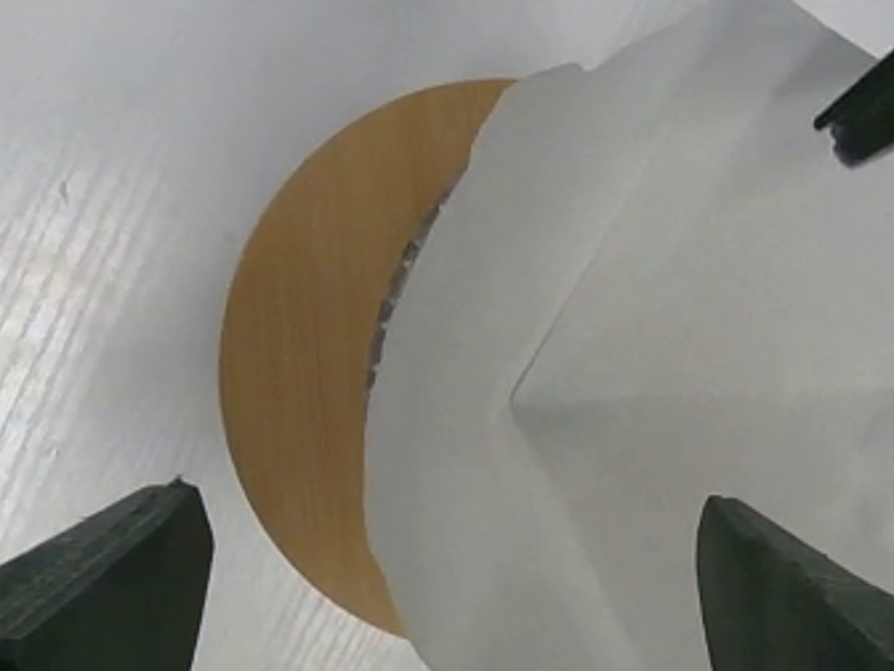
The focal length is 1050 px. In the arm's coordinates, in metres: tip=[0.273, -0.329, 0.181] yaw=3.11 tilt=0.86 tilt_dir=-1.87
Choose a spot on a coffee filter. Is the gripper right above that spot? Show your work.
Coffee filter: at (738, 438)
Going straight down, the gripper lands at: (450, 506)
Offset right in the image ≈ 0.036 m
Offset up in the image ≈ 0.010 m
Image right, in the arm's axes = (cos(yaw), sin(yaw)) = (cos(3.11), sin(3.11)) = (-1.000, 0.032)
Image up, in the arm's axes = (-sin(yaw), cos(yaw)) = (-0.032, -1.000)
Move = offset right × image right + offset up × image up = 0.036 × (-1.000, 0.032) + 0.010 × (-0.032, -1.000) = (-0.036, -0.009) m
Goal = tip + move = (0.273, -0.329) + (-0.036, -0.009) = (0.237, -0.338) m
Distance to move = √((-0.036)² + (-0.009)²) = 0.037 m
Lined up (within 0.02 m)? 0.037 ≥ 0.02, so no
